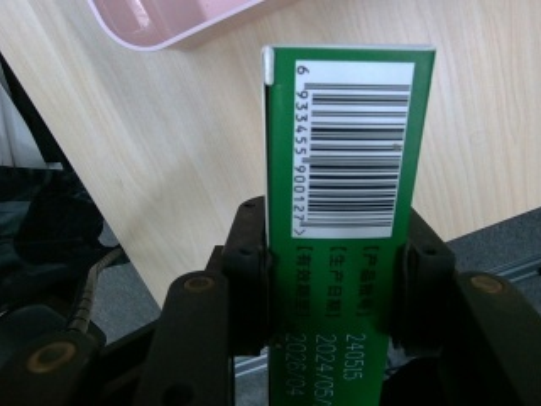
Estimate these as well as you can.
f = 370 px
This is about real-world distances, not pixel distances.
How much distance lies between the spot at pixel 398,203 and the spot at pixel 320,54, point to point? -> 0.034 meters.
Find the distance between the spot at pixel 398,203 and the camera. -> 0.075 meters.
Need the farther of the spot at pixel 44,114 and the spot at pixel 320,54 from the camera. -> The spot at pixel 44,114.
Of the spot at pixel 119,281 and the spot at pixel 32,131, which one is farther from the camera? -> The spot at pixel 119,281.
